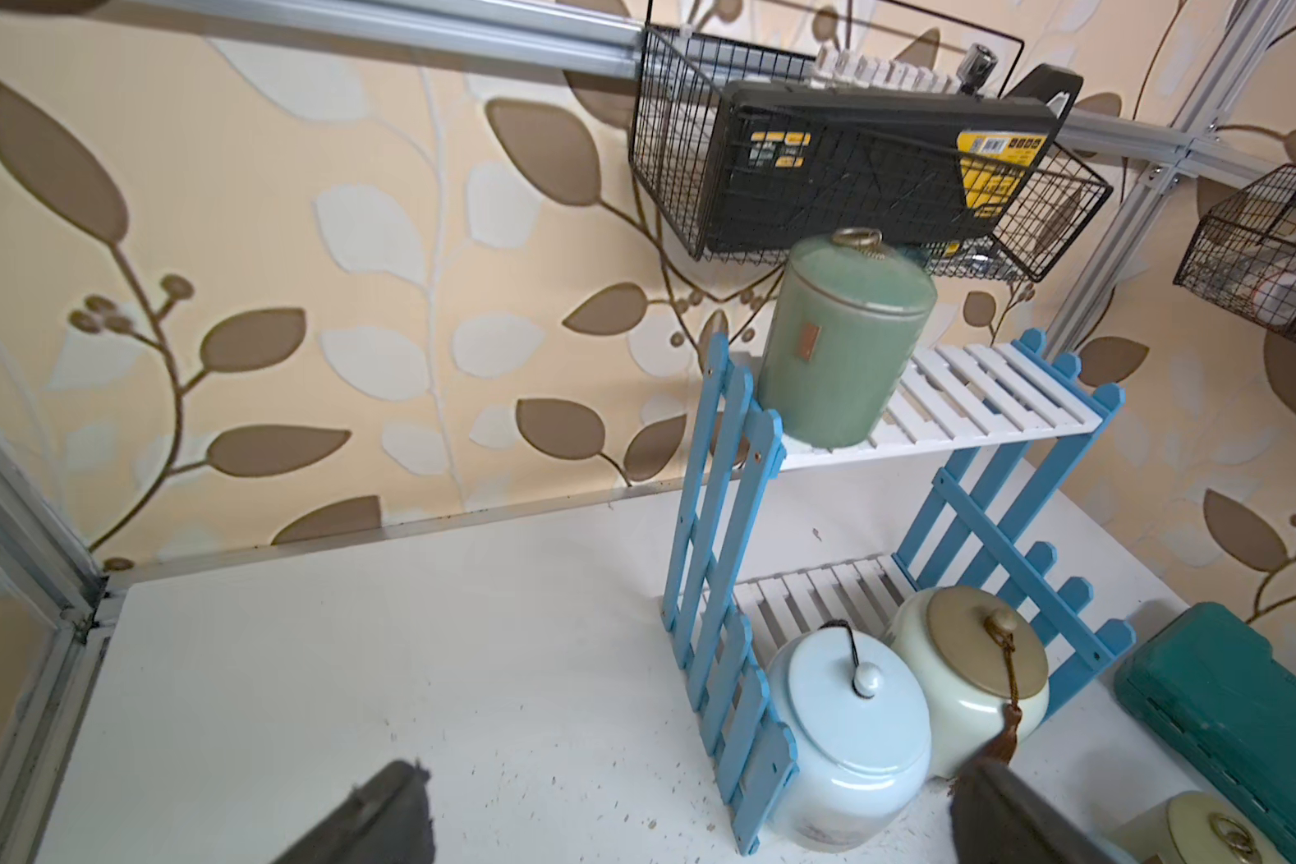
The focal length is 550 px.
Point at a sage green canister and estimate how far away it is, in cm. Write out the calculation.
Position in the image: (855, 303)
Edge pixels: (776, 307), (904, 366)
Apparent size = sqrt((904 - 776)^2 + (366 - 307)^2) = 141 px
Physical size ≈ 7.3 cm
Depth = focal length * physical size / apparent size = 550 * 7.3 / 141 = 28.5 cm
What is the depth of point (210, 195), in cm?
36.7
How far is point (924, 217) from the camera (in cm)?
40.0
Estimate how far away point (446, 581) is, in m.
0.532
